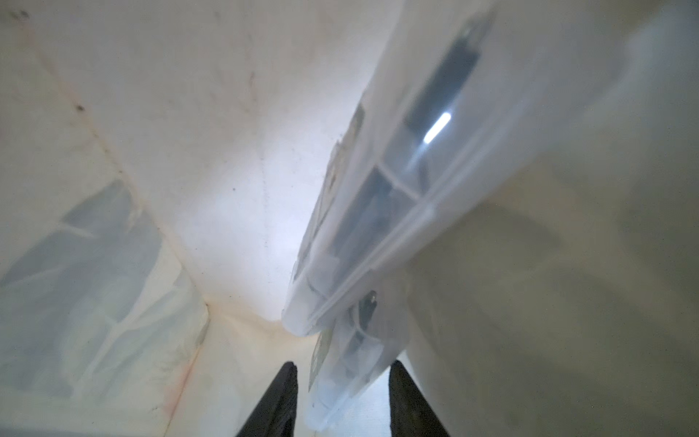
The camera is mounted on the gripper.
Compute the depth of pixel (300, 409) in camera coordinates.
About 15.1 centimeters.
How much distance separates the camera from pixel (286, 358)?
About 20.0 centimeters.
